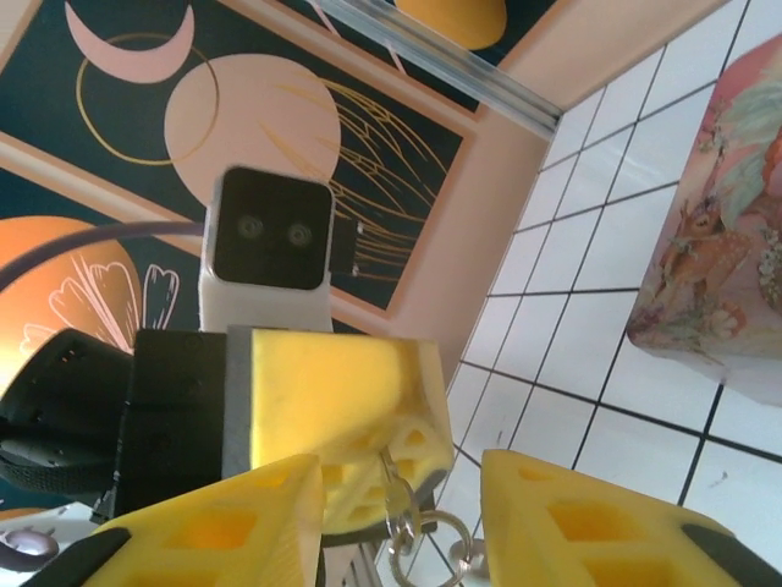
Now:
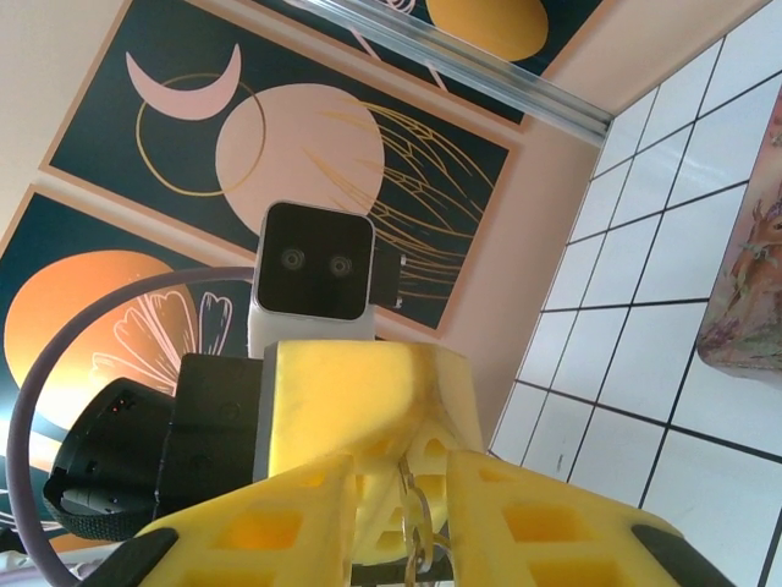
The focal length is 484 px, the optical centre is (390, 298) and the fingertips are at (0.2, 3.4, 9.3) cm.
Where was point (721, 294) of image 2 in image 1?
[650, 282]
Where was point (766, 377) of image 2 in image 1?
[683, 357]
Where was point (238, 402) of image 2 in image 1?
[199, 379]
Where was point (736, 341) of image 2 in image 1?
[660, 325]
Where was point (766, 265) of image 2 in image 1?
[688, 259]
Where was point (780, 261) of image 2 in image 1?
[700, 255]
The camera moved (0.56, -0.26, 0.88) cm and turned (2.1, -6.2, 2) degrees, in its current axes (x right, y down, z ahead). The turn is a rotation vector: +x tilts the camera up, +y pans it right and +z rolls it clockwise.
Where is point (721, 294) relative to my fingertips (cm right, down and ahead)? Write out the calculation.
In image 1: (650, 282)
Lens distortion: small
Corrected for the turn = (650, 282) rotated by (-2.1, 6.2, -2) degrees = (721, 289)
Disparity in y = 289 - 294 = -5 px, too small to triangulate
Depth ≈ 23.0 cm
Right of the camera ≈ 15.9 cm
Down from the camera ≈ -0.2 cm
Offset = (right, down, depth) - fingertips = (15.9, -0.2, 23.0) - (0.2, 3.4, 9.3) = (15.7, -3.6, 13.7) cm
Between the fingers? no
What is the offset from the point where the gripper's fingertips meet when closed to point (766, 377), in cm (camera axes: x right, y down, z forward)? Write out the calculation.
In image 1: (683, 357)
Lens distortion: small
Corrected for the turn = (683, 357) rotated by (-2.1, 6.2, -2) degrees = (764, 368)
Disparity in y = 368 - 377 = -9 px, too small to triangulate
Depth ≈ 19.9 cm
Right of the camera ≈ 15.7 cm
Down from the camera ≈ 3.3 cm
Offset = (right, down, depth) - fingertips = (15.7, 3.3, 19.9) - (0.2, 3.4, 9.3) = (15.5, -0.1, 10.6) cm
Between the fingers? no
